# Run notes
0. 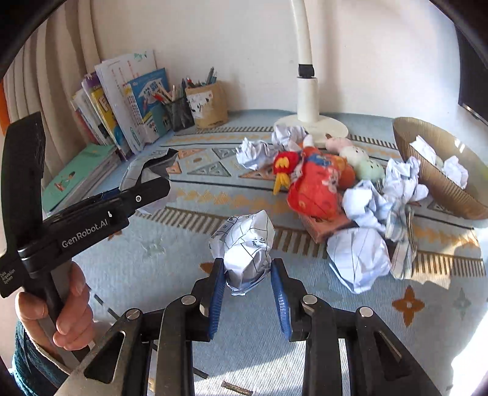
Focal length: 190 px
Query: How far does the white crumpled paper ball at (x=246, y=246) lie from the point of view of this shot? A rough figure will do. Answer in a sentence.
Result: It's about 11cm away.
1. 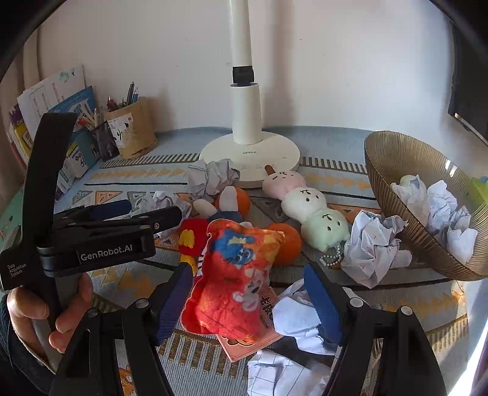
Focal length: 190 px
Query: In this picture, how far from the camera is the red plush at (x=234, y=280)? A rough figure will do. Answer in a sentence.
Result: I'd estimate 11cm.
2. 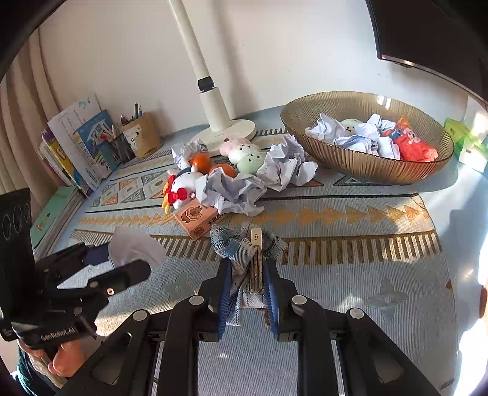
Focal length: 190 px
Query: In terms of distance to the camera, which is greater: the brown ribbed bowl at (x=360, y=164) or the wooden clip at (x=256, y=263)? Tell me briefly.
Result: The brown ribbed bowl, by depth.
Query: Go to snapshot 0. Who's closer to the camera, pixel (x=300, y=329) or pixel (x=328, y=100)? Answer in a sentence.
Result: The closer one is pixel (x=300, y=329).
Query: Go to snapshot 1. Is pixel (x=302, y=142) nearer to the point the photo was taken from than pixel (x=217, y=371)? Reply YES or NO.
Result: NO
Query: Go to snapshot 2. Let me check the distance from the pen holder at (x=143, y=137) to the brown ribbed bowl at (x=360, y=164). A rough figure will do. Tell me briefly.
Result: ~52cm
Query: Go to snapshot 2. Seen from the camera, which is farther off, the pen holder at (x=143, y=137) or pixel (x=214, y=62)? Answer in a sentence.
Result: It's the pen holder at (x=143, y=137).
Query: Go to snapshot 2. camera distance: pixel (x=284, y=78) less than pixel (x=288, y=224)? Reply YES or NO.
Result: NO
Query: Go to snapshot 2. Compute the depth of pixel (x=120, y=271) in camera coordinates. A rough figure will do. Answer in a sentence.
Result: The camera is 11cm from pixel (x=120, y=271).
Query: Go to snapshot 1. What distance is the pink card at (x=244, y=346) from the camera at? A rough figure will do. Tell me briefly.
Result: Estimated at 11cm.
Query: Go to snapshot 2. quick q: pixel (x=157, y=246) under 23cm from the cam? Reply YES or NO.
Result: YES
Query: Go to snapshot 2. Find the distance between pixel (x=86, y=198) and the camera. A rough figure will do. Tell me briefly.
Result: Somewhere near 45cm.
